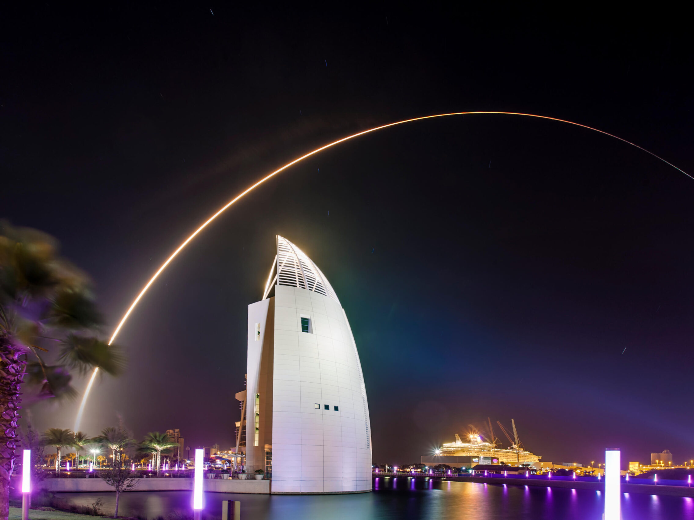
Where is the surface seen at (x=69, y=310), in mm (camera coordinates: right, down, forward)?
(-7269, 1318, 13188)

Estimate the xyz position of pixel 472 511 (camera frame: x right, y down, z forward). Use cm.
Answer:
(618, 1239, 2537)

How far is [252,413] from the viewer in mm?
37615

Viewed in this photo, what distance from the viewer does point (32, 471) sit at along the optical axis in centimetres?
2688

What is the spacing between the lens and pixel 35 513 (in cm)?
1731

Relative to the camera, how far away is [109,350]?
13646 mm

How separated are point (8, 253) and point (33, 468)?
831 inches

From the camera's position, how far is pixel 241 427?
4017cm

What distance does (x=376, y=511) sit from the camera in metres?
23.6

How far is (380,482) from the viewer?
206 feet

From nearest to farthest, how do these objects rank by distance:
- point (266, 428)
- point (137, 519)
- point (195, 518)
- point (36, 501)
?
point (195, 518)
point (137, 519)
point (36, 501)
point (266, 428)

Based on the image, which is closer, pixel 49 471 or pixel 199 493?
pixel 199 493

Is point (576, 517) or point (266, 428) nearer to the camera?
point (576, 517)

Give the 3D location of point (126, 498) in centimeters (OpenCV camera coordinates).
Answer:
(-1322, 1431, 3025)

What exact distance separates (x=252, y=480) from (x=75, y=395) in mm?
22400

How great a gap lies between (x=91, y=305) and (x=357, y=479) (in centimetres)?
2870

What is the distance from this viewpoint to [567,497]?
127ft

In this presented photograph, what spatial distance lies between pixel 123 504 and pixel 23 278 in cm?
1870

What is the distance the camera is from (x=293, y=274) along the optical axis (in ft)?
135

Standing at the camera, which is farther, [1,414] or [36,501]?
[36,501]

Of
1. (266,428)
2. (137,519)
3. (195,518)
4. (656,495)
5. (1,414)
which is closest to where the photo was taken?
(195,518)

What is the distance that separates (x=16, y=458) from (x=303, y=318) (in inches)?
988

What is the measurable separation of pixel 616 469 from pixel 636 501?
122ft
